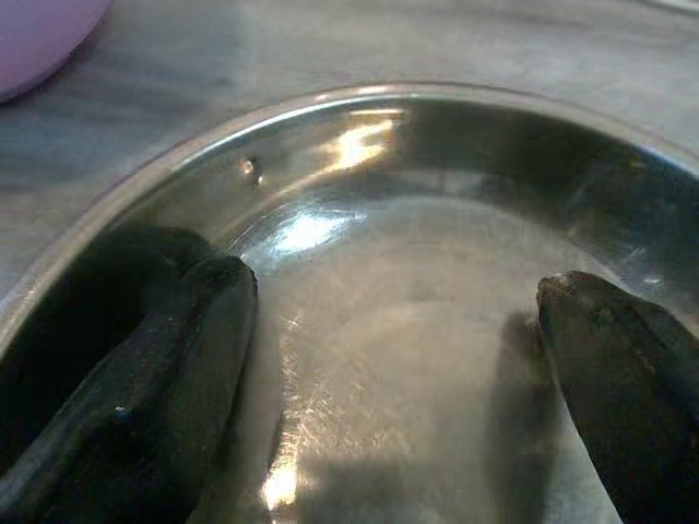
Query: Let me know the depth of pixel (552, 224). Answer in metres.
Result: approximately 0.118 m
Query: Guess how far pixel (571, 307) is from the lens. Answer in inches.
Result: approximately 3.5 in
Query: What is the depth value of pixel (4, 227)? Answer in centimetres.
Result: approximately 10.3 cm
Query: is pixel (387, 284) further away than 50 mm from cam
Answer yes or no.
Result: yes
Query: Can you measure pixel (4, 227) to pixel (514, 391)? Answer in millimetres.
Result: approximately 123 mm
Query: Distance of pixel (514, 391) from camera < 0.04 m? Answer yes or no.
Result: no
